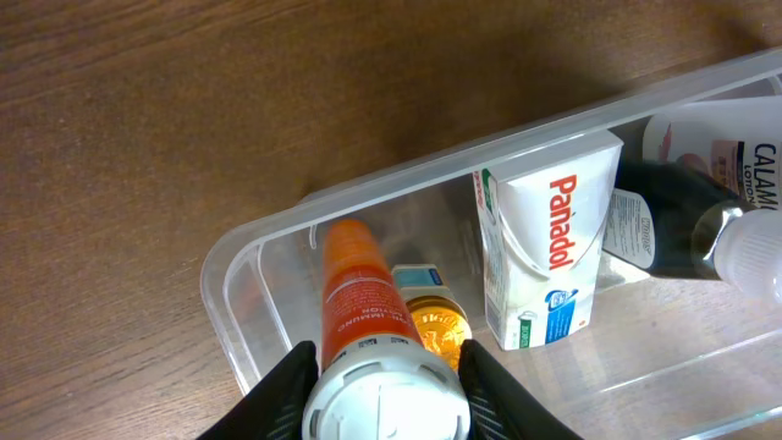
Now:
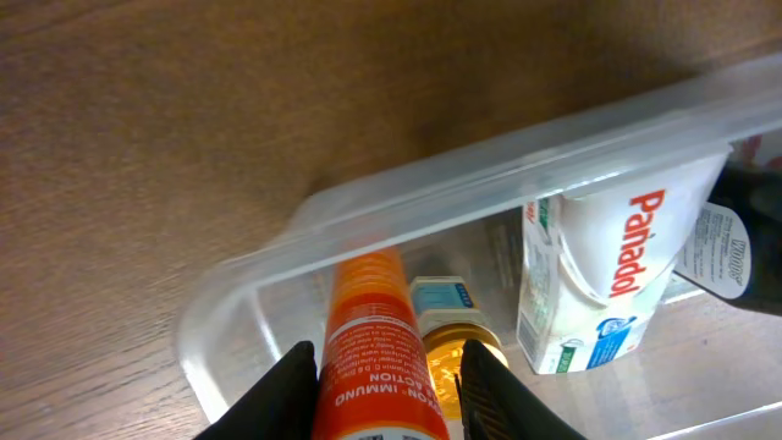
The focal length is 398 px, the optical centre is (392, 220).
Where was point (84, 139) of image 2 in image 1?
[116, 153]
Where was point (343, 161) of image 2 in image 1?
[332, 168]
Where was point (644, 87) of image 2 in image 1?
[580, 103]
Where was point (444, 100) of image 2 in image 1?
[414, 116]
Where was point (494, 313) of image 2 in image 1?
[465, 297]
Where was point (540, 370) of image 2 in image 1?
[506, 346]
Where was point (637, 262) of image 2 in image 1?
[566, 237]
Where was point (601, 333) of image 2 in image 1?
[550, 304]
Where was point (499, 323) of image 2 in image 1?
[470, 307]
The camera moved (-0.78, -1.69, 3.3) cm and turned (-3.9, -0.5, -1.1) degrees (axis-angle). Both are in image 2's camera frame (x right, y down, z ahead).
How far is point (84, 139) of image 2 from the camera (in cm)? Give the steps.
Match in image 1: (116, 153)
Lens distortion: small
Corrected for the turn = (116, 153) rotated by (3.9, 0.5, 1.1) degrees = (119, 120)
Parallax in x = 119 − 84 = 35 px
Pixels from centre = 119 − 392 = -273 px
Depth = (focal length × move right − pixels from centre × move ahead) / parallax = (398 × (-0.78) − (-273) × 3.3) / 35 = (-310.44 − (-900.9)) / 35 = 590.46 / 35 = 16.9 cm
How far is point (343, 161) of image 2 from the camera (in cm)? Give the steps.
Match in image 1: (332, 168)
Lens distortion: small
Corrected for the turn = (332, 168) rotated by (3.9, 0.5, 1.1) degrees = (336, 139)
Parallax in y = 139 − 161 = -22 px
Pixels from centre = 139 − 220 = -81 px
Depth = (focal length × move down − pixels from centre × move ahead) / parallax = (398 × (-1.69) − (-81) × 3.3) / (-22) = (-672.62 − (-267.3)) / (-22) = -405.32 / (-22) = 18.4 cm
